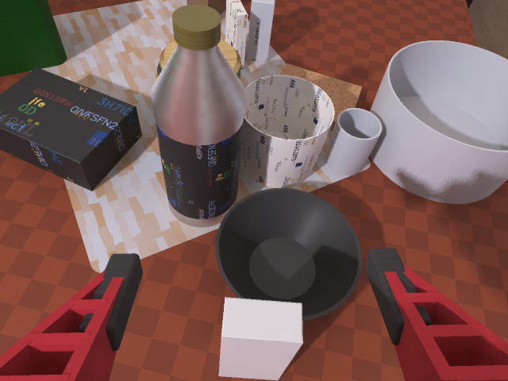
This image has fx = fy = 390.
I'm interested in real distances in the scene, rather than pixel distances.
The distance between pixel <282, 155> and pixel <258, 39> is 0.22 m.
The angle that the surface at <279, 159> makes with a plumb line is 3 degrees.
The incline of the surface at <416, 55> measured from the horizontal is 89 degrees.
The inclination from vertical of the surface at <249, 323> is 90 degrees.
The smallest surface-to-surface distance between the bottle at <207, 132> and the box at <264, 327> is 0.11 m.
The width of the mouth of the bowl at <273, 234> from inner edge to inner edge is 0.12 m.
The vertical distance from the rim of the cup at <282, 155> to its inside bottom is 0.08 m.
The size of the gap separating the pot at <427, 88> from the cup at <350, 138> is 0.01 m.
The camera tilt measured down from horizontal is 54 degrees.
